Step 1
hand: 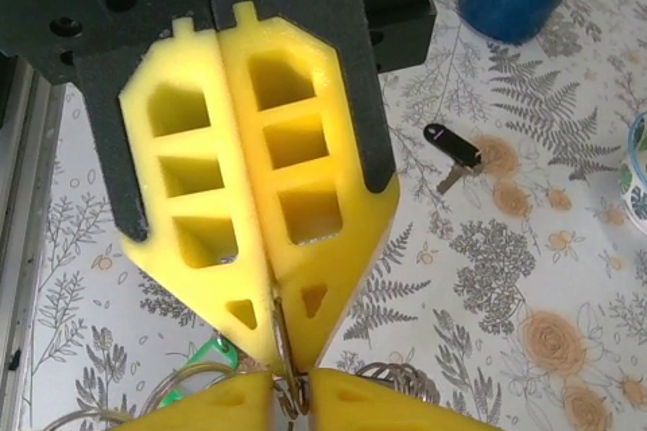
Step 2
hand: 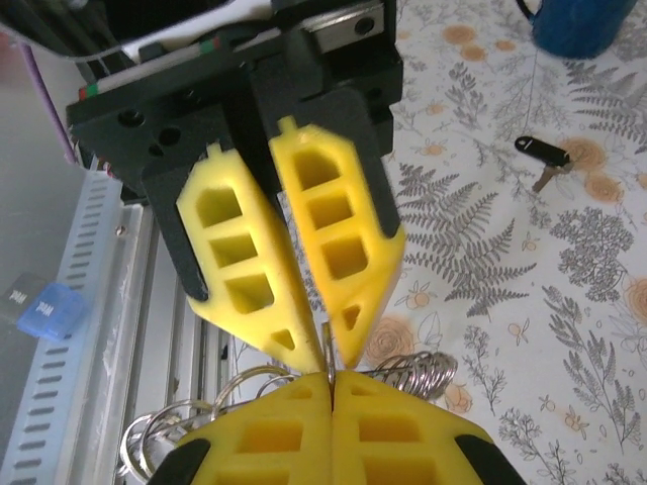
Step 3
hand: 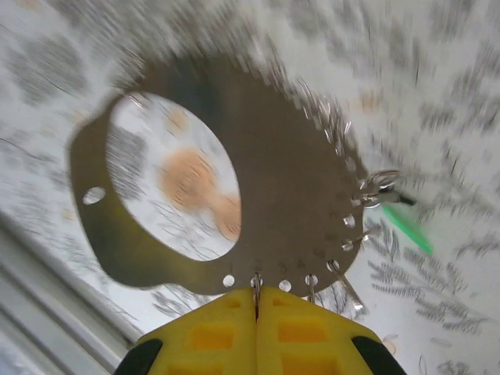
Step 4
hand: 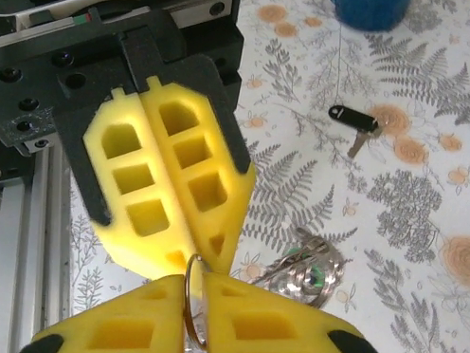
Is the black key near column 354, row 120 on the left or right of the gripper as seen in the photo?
Right
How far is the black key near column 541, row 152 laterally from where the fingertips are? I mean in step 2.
7.7 inches to the right
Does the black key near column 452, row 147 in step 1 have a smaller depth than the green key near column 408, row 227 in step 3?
No
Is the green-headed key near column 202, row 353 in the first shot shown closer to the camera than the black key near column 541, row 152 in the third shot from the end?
Yes
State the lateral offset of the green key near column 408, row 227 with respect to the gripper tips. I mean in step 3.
3.5 inches to the right
